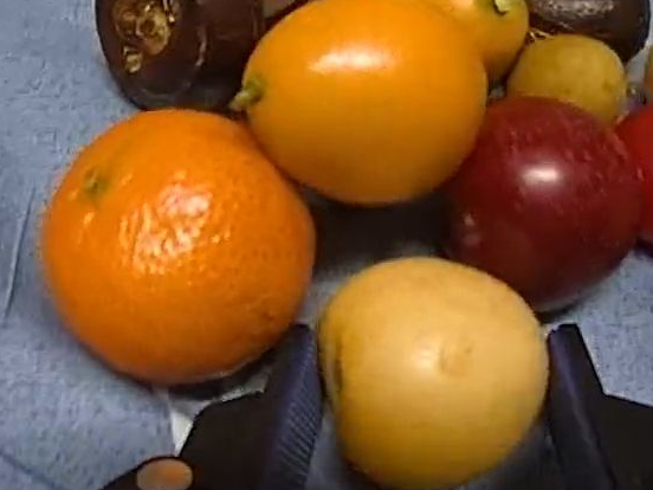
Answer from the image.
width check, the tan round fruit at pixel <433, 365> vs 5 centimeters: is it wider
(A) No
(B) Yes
A
